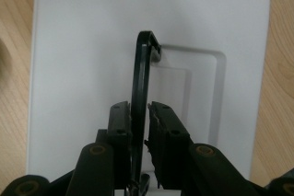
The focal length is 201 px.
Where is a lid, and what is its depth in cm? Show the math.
Position in the image: (81, 69)
Endpoints: (30, 90), (259, 90)
Size in pixels = 259 − 30 = 229 px
Real size ≈ 17.2 cm
Depth = focal length × real size ÷ size in pixels = 201 × 17.2 ÷ 229 = 15.1 cm
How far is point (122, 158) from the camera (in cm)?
7.8
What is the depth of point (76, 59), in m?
0.139
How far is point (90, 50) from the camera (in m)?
0.139
